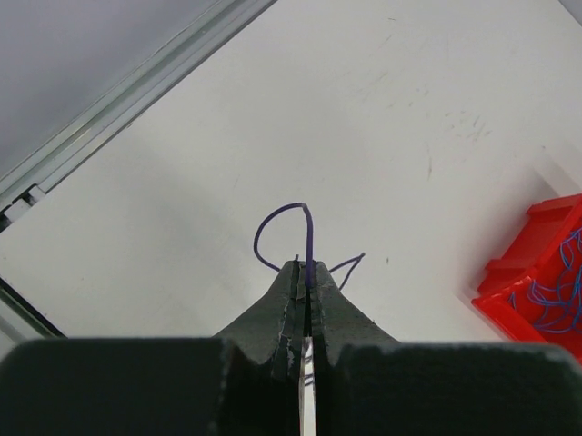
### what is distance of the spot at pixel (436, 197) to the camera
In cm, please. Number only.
45.2

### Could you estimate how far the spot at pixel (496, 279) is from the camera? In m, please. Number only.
0.424

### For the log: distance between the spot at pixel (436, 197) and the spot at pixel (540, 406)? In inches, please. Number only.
17.7

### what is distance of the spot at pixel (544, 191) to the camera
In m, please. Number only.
0.473

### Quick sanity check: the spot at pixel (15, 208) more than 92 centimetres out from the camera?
No

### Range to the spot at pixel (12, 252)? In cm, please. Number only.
38.2

